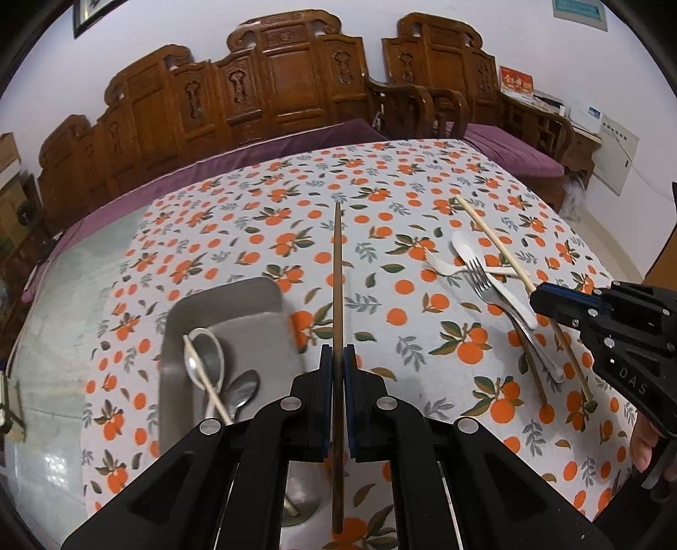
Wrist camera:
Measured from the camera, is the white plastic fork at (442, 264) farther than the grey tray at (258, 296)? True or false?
true

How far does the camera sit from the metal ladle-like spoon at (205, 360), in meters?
Maybe 0.223 m.

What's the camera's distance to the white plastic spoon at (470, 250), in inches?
The depth is 11.6 in.

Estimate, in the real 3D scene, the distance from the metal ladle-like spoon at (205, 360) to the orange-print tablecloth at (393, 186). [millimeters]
Looks like 386 mm.

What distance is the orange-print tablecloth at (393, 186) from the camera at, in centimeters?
Around 41.9 cm.

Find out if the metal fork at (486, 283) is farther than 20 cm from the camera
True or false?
true

